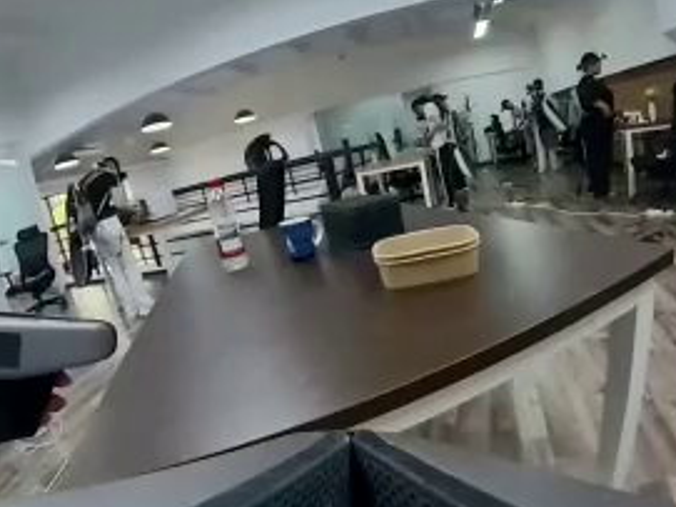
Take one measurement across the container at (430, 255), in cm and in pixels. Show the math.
Actual size ~ 15.9 cm
Opposite edges: (377, 266), (477, 246)
Size in the image = sqrt((477 - 377)**2 + (266 - 246)**2) = 102 px
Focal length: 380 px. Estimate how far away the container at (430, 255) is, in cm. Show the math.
Depth = focal length * actual size / size in the image = 380 * 15.9 / 102 = 59.2 cm
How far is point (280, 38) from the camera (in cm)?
345.2
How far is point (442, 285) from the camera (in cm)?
57.1
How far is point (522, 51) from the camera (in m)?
5.036
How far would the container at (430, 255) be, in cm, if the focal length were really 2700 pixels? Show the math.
Depth = focal length * actual size / size in the image = 2700 * 15.9 / 102 = 420.9 cm
